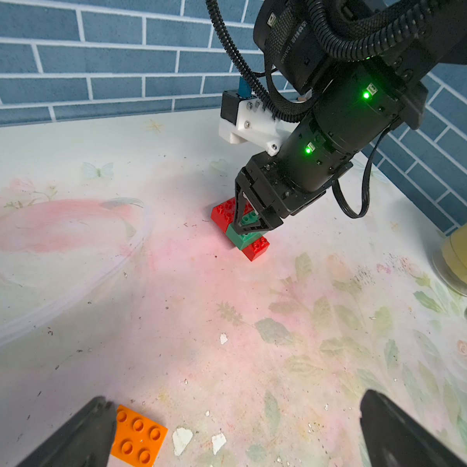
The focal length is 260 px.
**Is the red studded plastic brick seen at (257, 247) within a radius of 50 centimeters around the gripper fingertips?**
Yes.

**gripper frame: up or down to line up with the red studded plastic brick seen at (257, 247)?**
Down.

